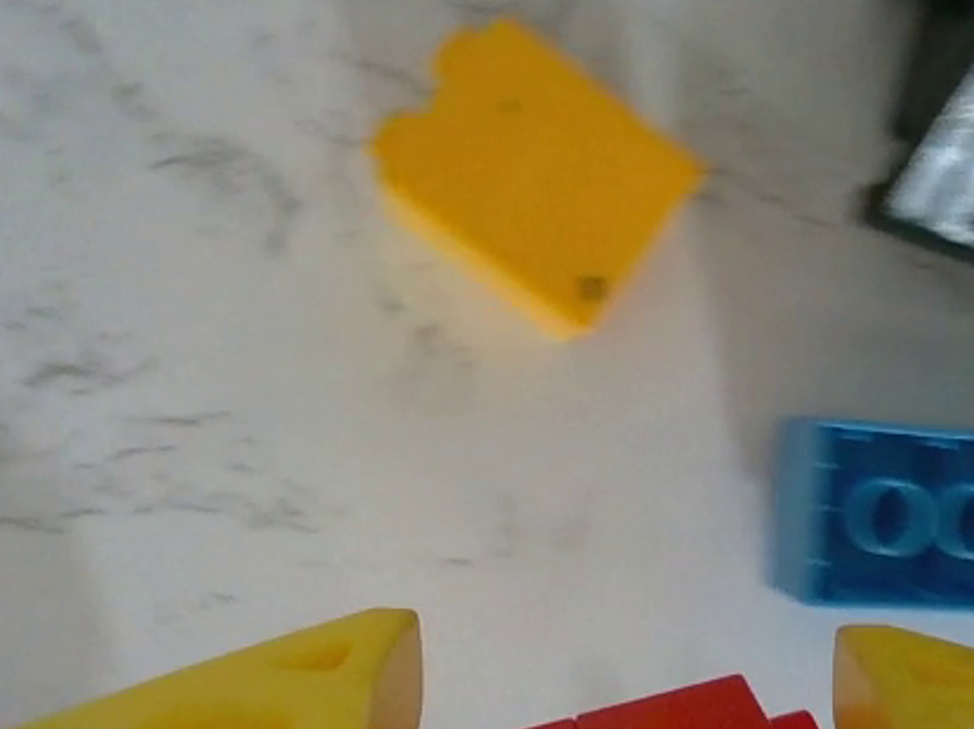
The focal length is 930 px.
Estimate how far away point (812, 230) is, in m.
0.177
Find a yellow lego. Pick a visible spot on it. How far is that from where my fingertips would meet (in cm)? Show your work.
Where the fingertips would meet: pixel (631, 666), depth ≈ 9.5 cm
Yellow lego: pixel (527, 171), depth ≈ 13.6 cm
Forward = object depth − fingertip depth = 13.6 − 9.5 = 4.1 cm
Right of the fingertips ≈ -1.5 cm
Down from the fingertips ≈ -6.0 cm
Straight-line distance = √(forward² + right² + down²) = √(4.1² + (-1.5)² + (-6.0)²) = 7.4 cm
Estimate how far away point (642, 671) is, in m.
0.171
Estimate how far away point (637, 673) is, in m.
0.170
